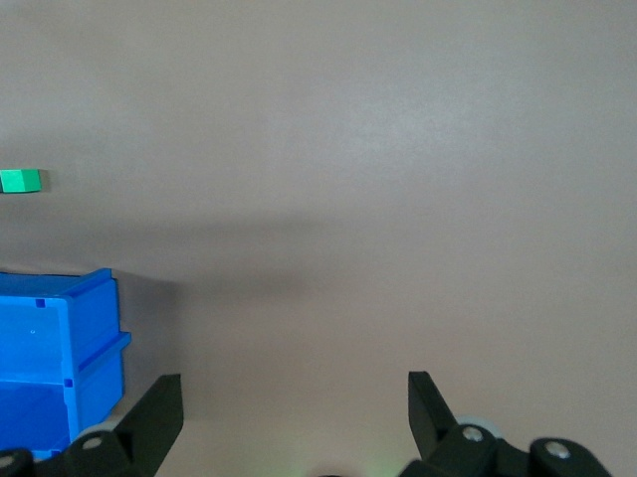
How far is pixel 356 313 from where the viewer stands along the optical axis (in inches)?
25.43

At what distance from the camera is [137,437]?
0.377 feet

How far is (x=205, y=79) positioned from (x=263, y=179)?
0.174 m

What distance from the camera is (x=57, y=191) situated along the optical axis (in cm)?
63.7

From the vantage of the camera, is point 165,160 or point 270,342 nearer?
point 165,160

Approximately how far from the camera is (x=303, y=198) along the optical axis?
61.3 cm

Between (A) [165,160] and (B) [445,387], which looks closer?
(A) [165,160]

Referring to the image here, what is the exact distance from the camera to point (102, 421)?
68.0cm

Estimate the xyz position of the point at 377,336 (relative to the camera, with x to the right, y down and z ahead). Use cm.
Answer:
(9.6, 16.3, 65.2)

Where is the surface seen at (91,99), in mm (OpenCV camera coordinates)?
(-364, -222, 603)

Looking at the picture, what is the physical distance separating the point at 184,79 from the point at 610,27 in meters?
0.620

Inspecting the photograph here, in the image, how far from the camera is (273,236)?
62.9cm

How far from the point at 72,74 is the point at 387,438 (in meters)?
0.807

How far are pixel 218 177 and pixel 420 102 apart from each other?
0.332 m

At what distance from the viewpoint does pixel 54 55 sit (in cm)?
59.3

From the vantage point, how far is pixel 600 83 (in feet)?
1.812

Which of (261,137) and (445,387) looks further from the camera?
(445,387)

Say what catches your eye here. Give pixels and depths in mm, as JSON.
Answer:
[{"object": "green cube", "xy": [19, 180], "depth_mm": 600}]
